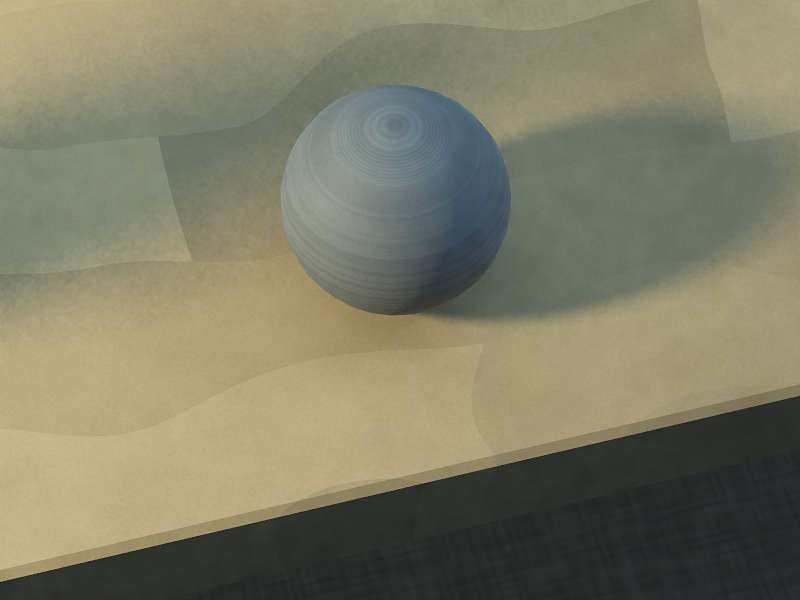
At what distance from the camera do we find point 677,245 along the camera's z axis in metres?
0.602

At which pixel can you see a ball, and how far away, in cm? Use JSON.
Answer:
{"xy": [395, 199], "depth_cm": 54.8}

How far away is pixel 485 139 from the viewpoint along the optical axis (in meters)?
0.565

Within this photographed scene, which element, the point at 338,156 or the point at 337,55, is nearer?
the point at 338,156

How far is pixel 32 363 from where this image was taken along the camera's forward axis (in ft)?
1.917

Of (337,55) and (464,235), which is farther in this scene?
(337,55)

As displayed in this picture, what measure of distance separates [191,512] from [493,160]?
0.111 meters

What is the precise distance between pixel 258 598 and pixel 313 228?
0.834 meters

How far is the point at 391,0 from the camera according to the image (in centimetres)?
65.5

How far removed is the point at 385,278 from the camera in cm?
55.6

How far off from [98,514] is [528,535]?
2.781ft

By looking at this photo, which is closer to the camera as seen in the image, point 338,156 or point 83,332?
point 338,156

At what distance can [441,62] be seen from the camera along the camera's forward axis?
64.1 cm

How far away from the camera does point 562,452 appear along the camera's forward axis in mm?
569

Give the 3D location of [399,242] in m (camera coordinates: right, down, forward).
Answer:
(0.000, -0.014, 0.551)

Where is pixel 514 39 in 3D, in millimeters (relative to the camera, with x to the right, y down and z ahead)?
(32, -72, 645)

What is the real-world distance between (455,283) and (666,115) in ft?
0.321

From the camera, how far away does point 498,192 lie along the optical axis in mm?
563
